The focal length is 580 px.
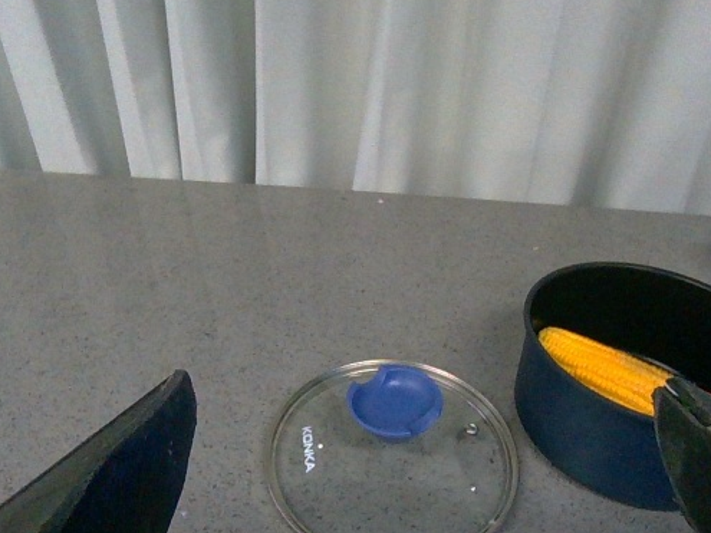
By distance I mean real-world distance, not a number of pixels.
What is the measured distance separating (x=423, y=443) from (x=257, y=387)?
0.439 feet

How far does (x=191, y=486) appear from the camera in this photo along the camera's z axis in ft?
1.190

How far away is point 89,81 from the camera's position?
72.2cm

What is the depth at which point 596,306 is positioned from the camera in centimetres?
45.4

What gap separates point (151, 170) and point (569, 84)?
0.525 metres

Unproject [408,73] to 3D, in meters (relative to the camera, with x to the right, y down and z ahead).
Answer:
(0.061, -0.221, 0.659)

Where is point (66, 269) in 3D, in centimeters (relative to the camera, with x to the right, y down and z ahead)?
(-29.5, 0.3, 58.9)

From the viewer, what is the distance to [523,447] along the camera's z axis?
1.287 ft

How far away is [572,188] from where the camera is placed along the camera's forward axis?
71.8cm

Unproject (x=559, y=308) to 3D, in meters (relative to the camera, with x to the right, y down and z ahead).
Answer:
(0.158, 0.032, 0.441)

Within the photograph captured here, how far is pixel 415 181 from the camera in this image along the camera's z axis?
29.45 inches

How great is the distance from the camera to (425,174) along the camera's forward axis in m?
0.742

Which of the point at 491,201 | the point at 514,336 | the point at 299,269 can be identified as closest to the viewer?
the point at 514,336

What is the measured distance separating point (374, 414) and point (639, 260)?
0.402 m

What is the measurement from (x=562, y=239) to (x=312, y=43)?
36.2 cm

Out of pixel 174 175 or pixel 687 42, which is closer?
pixel 687 42

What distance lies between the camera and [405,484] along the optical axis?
1.193 ft

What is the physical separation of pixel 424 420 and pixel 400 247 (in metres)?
0.307

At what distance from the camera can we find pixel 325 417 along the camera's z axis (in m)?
0.413

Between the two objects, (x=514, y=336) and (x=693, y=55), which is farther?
(x=693, y=55)

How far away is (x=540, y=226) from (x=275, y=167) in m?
0.338

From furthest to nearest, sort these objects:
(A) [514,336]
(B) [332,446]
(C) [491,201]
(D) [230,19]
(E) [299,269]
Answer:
1. (C) [491,201]
2. (D) [230,19]
3. (E) [299,269]
4. (A) [514,336]
5. (B) [332,446]

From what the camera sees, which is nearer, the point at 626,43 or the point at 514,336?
the point at 514,336
